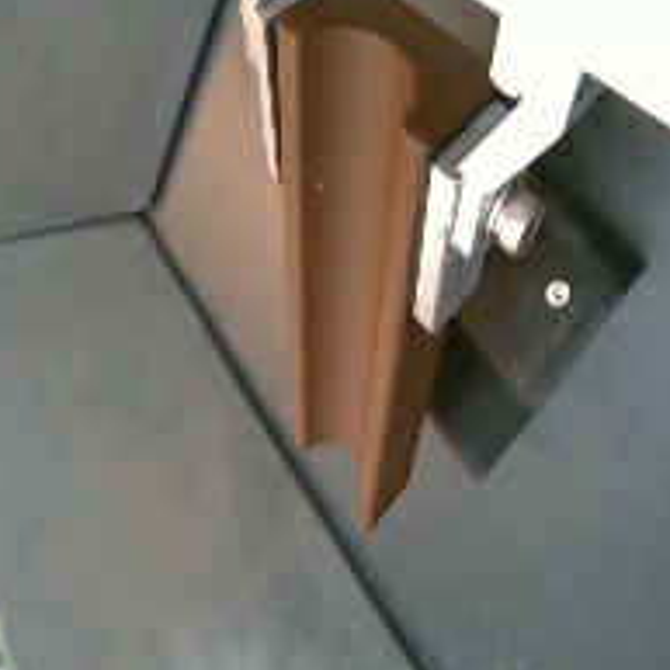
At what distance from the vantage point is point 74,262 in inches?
17.56

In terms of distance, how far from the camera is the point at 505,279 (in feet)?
0.91

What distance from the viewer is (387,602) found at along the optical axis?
1.185 feet

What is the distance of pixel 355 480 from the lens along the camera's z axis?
1.188 feet

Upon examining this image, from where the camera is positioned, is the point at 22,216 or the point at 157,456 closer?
the point at 157,456

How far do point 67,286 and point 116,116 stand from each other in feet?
0.37

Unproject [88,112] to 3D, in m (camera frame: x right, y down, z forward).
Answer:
(-0.186, -0.126, 0.405)

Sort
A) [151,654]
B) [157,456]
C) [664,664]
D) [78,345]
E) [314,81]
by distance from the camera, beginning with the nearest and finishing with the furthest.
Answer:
[314,81]
[664,664]
[151,654]
[157,456]
[78,345]

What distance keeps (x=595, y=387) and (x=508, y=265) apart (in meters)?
0.06

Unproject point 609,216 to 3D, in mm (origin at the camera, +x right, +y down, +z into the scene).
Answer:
(129, -42, 252)

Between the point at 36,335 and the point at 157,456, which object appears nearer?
the point at 157,456

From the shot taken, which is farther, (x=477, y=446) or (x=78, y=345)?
(x=78, y=345)

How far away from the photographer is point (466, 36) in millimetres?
280

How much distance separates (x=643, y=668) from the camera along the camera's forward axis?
0.27m

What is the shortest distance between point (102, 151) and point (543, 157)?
0.33 meters

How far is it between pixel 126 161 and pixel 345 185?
33.2 centimetres

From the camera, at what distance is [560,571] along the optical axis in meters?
0.29

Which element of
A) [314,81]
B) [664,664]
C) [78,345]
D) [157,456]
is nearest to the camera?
[314,81]

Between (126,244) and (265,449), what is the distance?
18.0cm

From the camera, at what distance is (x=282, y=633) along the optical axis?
1.161 ft

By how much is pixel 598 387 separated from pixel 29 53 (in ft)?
1.33

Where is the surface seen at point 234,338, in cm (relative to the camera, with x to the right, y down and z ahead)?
(-7.6, 0.2, 41.2)

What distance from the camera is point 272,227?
37.5cm
